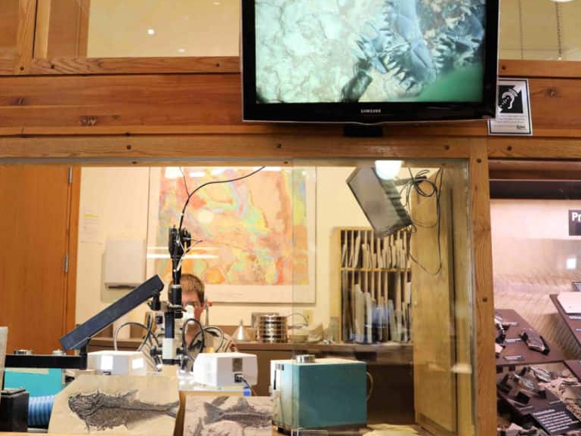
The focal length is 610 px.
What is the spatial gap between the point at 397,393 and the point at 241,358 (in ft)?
2.17

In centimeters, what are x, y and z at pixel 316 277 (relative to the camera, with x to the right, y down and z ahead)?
(10, 24, 252)

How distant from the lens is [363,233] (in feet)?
8.83

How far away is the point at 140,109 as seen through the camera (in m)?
2.38

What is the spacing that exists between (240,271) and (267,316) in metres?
0.74

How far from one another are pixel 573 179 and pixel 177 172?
4.03 metres

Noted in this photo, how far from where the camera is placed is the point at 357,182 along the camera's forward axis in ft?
8.25

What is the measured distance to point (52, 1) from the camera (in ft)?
8.35

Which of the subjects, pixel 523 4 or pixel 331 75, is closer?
pixel 331 75

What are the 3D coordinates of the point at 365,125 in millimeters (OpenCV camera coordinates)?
(281, -351, 2372)

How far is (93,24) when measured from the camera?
2617 millimetres

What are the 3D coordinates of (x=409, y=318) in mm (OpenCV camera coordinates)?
(474, 403, 2500)

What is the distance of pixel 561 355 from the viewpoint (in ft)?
8.35

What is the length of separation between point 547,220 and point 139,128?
167cm

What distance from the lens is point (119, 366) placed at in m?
2.51

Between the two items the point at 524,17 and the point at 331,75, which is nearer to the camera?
the point at 331,75

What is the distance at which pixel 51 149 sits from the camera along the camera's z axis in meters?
2.35

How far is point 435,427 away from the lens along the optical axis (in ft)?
7.76

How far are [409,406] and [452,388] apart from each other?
0.58 feet

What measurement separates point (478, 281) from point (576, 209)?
22.7 inches
